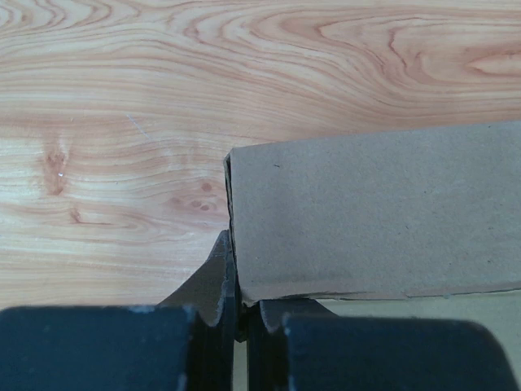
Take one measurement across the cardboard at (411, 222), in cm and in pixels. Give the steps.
Physical size ~ 4.7 cm
Opposite edges: (404, 131), (417, 295)
Apparent size = sqrt((417 - 404)**2 + (295 - 131)**2) = 165 px
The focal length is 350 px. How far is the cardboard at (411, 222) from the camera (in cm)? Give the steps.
Depth = focal length * physical size / apparent size = 350 * 4.7 / 165 = 10.0 cm
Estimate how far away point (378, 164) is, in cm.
10.2
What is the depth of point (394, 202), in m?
0.10
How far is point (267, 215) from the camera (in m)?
0.10
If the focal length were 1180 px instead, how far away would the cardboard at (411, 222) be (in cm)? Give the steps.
Depth = focal length * physical size / apparent size = 1180 * 4.7 / 165 = 33.6 cm
